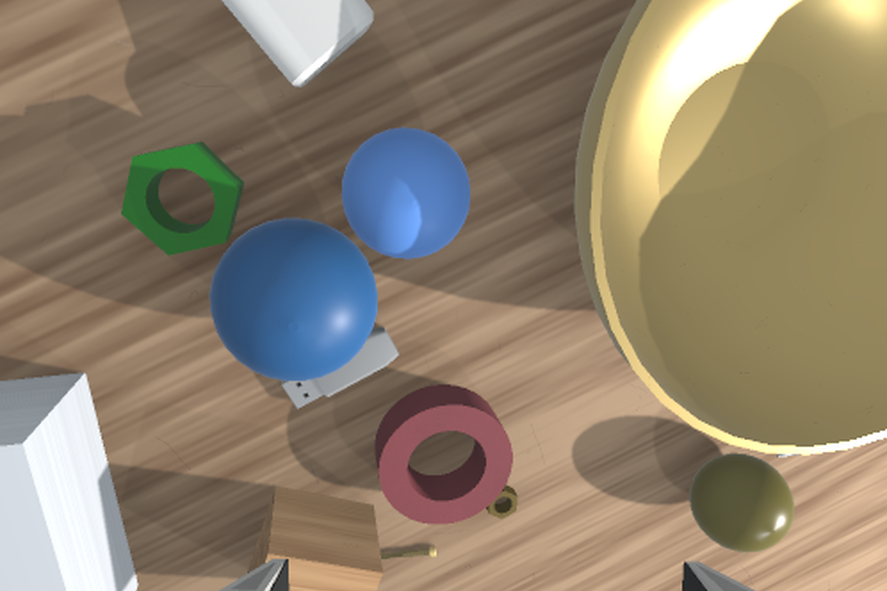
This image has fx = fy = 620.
Lateral offset, tool tip to the block at pixel [321, 570]? Answer: left by 2.2 in
The nut at pixel [504, 506] sideways from the fingers: how far? Answer: right by 0.6 in
how much further does the gripper need to advance to be level with the nut at pixel [504, 506] Answer: 4.6 in
